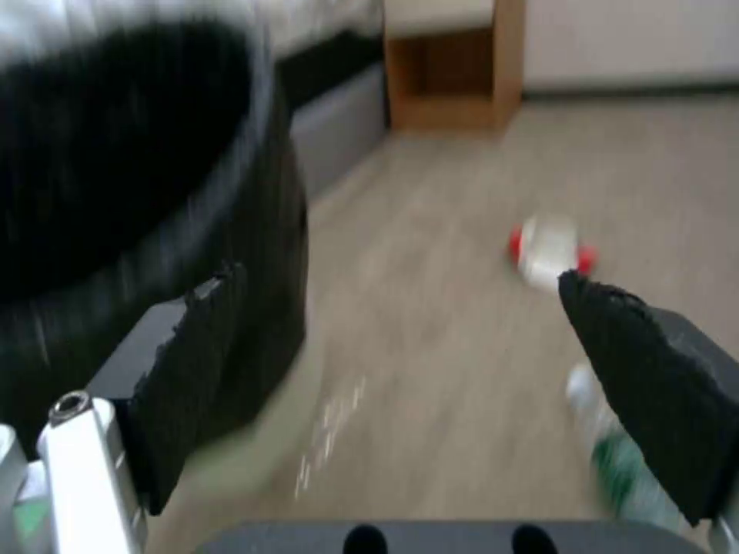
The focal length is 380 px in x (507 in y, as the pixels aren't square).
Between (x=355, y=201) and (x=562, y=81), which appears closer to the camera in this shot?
(x=355, y=201)

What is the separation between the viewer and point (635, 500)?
0.38 m

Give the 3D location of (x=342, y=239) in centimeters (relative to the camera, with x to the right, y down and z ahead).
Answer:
(-7.0, -7.6, 95.3)

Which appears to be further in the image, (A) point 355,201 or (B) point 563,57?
(B) point 563,57

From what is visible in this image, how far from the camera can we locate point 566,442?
497mm

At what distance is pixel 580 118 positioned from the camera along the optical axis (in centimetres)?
125.3

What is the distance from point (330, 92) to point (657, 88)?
106.6 cm

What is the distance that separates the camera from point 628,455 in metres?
0.41

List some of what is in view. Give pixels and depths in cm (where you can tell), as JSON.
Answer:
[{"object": "red-white wrapper", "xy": [548, 250], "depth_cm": 69.1}, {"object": "small clear bottle", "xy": [616, 454]}, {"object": "bin", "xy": [115, 153], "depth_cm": 33.9}]

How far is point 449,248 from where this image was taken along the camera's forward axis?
85.2cm

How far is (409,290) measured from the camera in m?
0.77

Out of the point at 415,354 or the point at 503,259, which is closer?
the point at 415,354

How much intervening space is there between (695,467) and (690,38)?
1508 millimetres

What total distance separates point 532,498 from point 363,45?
1.18 m

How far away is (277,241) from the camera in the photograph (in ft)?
0.83

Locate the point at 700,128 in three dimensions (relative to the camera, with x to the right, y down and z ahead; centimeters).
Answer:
(93.5, -32.1, 105.5)

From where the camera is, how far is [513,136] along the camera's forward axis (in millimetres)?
1242

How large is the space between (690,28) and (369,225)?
108.2 centimetres
